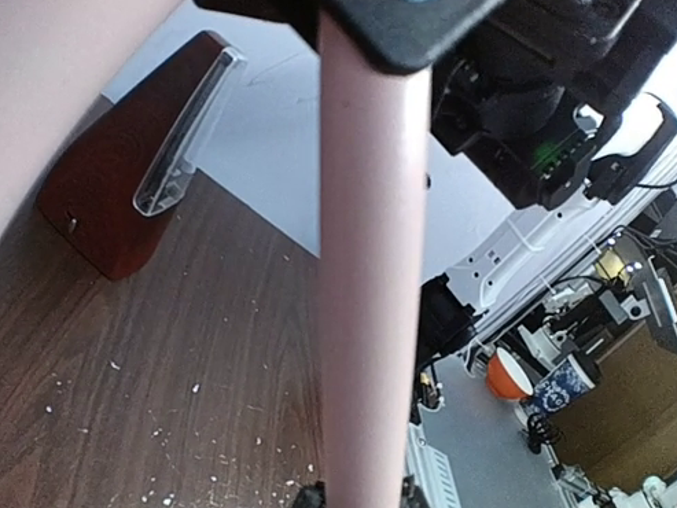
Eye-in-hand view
Prompt: Pick the farther one: the spot at pixel (372,201) or the spot at pixel (438,298).
Response: The spot at pixel (438,298)

Prompt: Please estimate how far the spot at pixel (641,294) lies from the spot at pixel (142,120). No need to be exact. Spell it out.
Response: Eighty-eight centimetres

Prompt: Is the spot at pixel (604,11) nearer to the point the photo was taken from than the spot at pixel (641,294)? Yes or no?
Response: Yes

Prompt: Quick one: depth of the spot at pixel (333,276)? No need to be exact. Spell it out.
Response: Six centimetres

